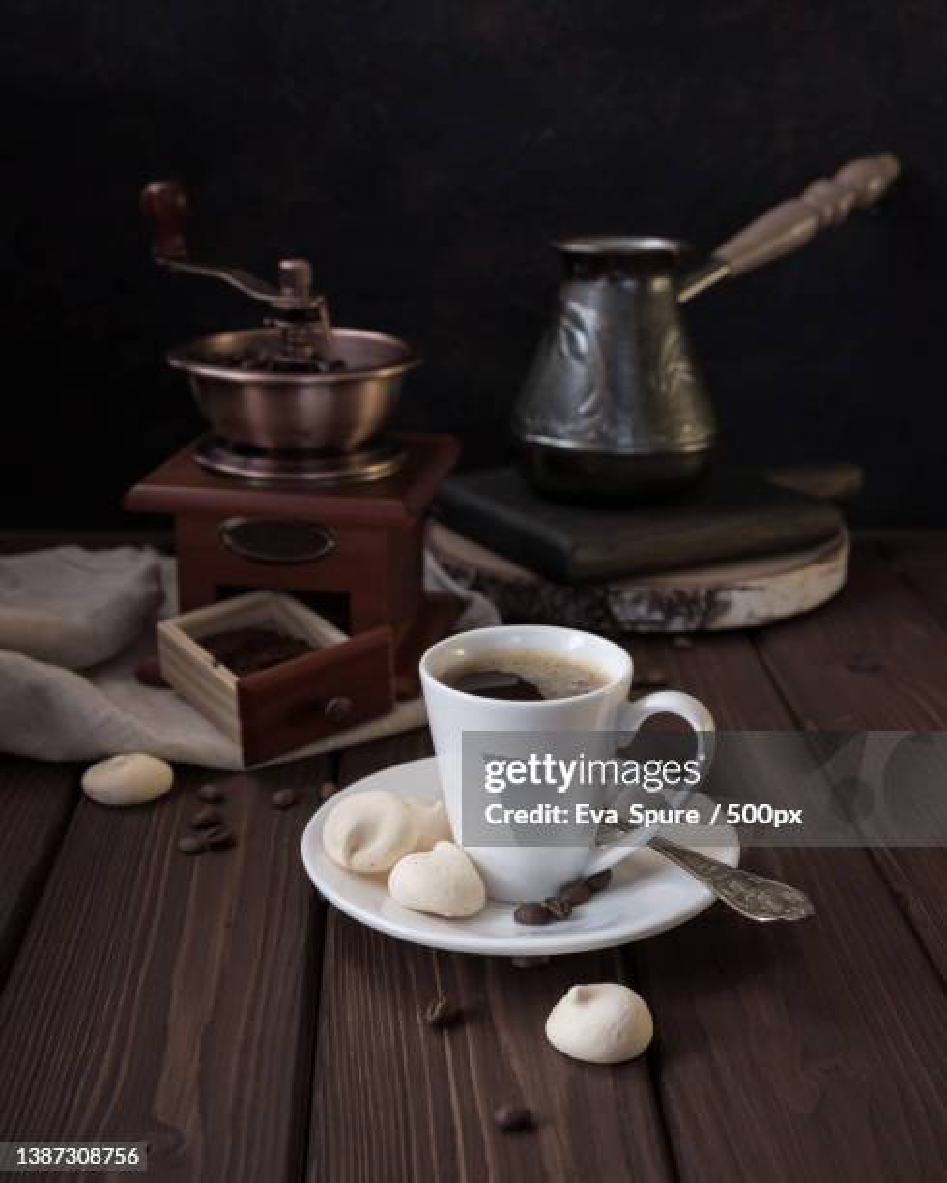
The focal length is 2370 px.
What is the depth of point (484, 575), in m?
0.98
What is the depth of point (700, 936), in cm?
69.9
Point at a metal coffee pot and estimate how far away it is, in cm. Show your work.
Position in the image: (644, 348)
Endpoints: (528, 480), (880, 155)
Apparent size = sqrt((880 - 528)^2 + (480 - 155)^2) = 479 px
True size: about 19.6 cm
Depth = focal length * true size / apparent size = 2370 * 19.6 / 479 = 97.0 cm
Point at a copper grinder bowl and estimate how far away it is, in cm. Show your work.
Position in the image: (296, 391)
Endpoints: (192, 389), (399, 393)
Apparent size = sqrt((399 - 192)^2 + (393 - 389)^2) = 207 px
True size: about 7.5 cm
Depth = focal length * true size / apparent size = 2370 * 7.5 / 207 = 85.9 cm
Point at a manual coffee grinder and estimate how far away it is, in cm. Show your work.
Position in the image: (298, 464)
Endpoints: (174, 182), (406, 696)
Apparent size = sqrt((406 - 174)^2 + (696 - 182)^2) = 564 px
True size: about 20.9 cm
Depth = focal length * true size / apparent size = 2370 * 20.9 / 564 = 87.8 cm
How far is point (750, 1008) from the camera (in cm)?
66.8
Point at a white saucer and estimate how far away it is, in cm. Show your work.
Position in the image: (495, 926)
Endpoints: (306, 868), (708, 907)
Apparent size = sqrt((708 - 306)^2 + (907 - 868)^2) = 404 px
True size: about 11.6 cm
Depth = focal length * true size / apparent size = 2370 * 11.6 / 404 = 68.0 cm
